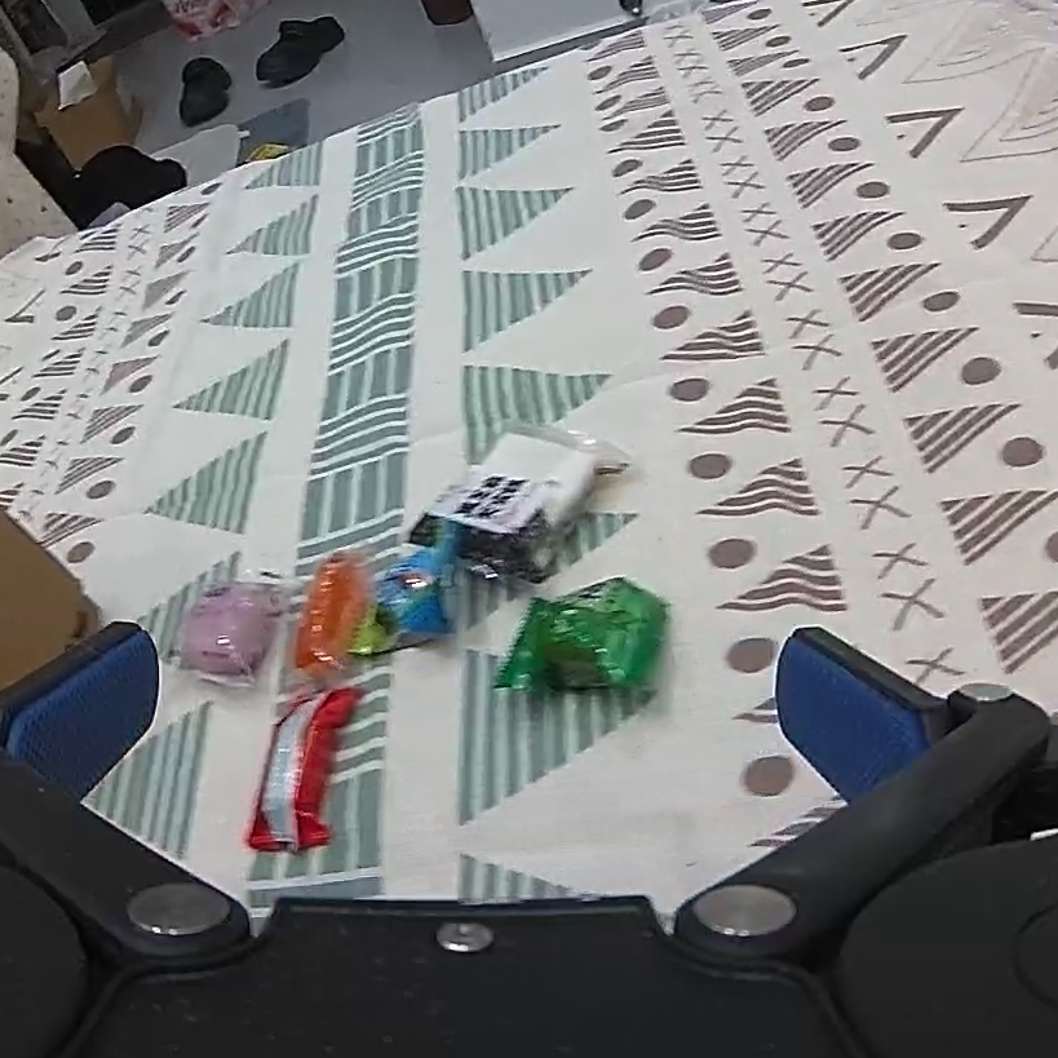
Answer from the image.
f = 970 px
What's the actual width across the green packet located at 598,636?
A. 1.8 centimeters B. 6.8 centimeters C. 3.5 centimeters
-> C. 3.5 centimeters
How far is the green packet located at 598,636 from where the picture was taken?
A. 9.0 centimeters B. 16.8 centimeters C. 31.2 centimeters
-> C. 31.2 centimeters
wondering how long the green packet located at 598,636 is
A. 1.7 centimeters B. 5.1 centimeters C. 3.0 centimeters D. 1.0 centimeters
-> B. 5.1 centimeters
